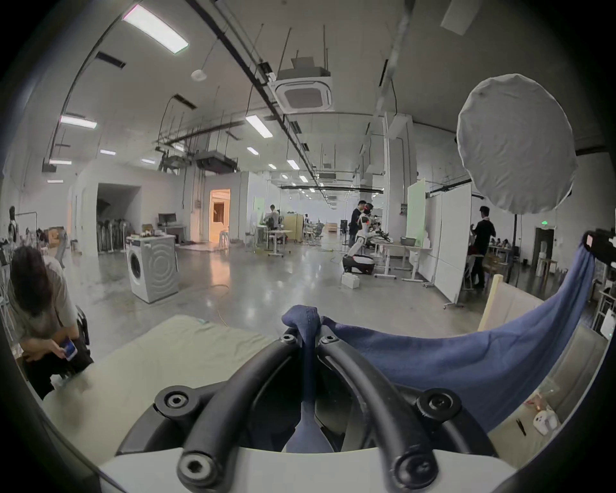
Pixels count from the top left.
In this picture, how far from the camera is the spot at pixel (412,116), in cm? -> 459.6 centimeters
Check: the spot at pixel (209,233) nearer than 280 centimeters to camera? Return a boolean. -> false
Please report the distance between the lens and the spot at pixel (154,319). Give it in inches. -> 57.6 inches
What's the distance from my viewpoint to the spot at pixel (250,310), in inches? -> 83.7 inches
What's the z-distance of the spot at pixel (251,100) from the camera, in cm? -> 439.9 centimeters
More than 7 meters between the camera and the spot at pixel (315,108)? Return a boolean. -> false
